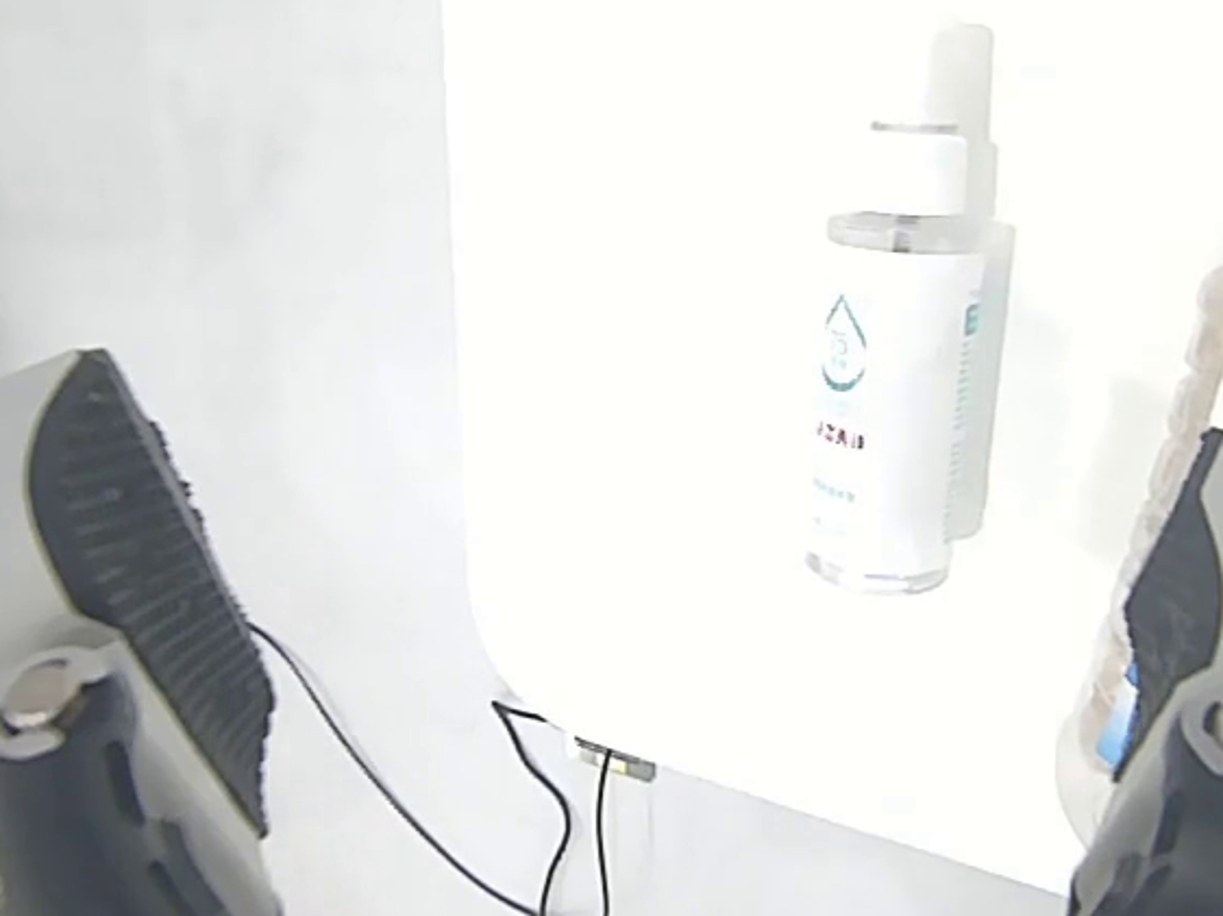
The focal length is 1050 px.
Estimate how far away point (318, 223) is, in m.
1.21
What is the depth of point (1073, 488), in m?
0.27
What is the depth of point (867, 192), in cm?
25.1
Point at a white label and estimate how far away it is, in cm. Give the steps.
Pixel: (895, 310)
Edges: (886, 577), (903, 253)
Apparent span = sqrt((903 - 886)^2 + (577 - 253)^2) = 324 px
Real span ≈ 8.0 cm
Depth = focal length * real span / apparent span = 1050 * 8.0 / 324 = 25.9 cm
